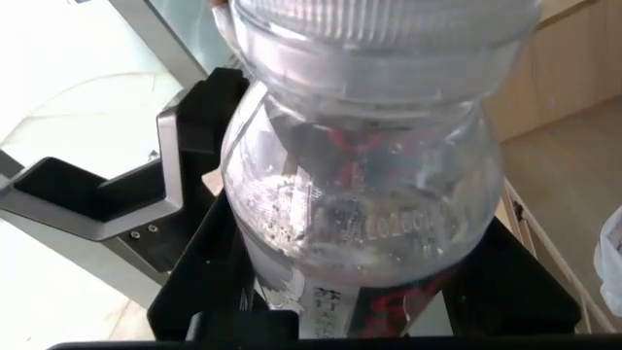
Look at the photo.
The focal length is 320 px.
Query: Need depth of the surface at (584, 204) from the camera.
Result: 60.8cm.
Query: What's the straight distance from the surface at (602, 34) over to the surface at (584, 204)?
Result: 36.2cm.
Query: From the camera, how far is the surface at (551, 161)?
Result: 71.5cm.
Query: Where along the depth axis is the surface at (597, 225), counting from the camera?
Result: 57.1cm.
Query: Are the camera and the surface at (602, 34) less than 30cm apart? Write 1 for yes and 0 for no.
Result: 0
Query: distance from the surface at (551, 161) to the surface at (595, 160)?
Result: 7.5cm.
